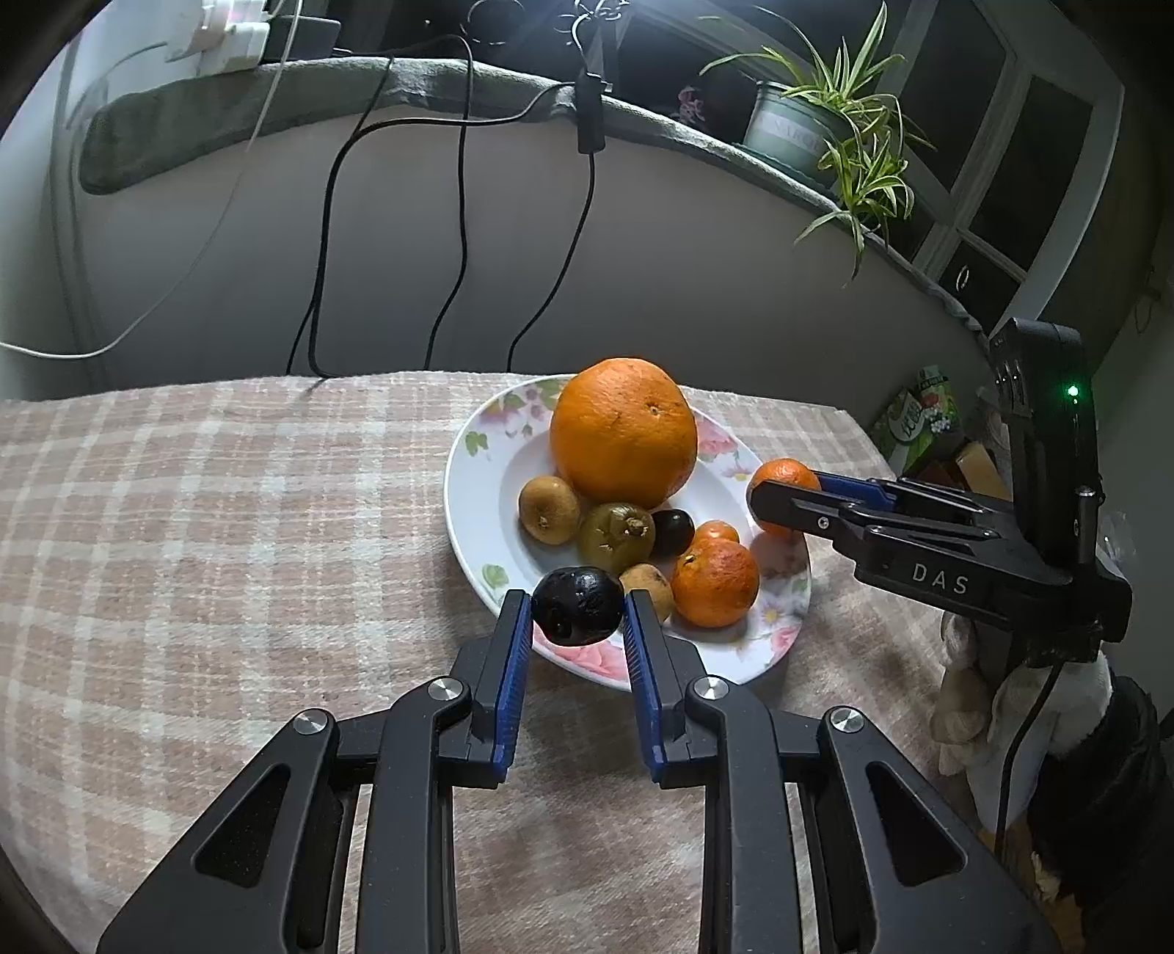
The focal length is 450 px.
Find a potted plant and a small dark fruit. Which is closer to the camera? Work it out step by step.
Potted plant: at (797, 137), depth ≈ 34.5 cm
Small dark fruit: at (577, 604), depth ≈ 11.0 cm
Depths: 11.0 < 34.5
Answer: small dark fruit
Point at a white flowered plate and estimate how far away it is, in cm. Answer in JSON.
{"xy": [499, 448], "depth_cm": 20.4}
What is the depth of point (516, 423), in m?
0.22
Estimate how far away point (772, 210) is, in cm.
36.2
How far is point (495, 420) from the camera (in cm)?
20.7
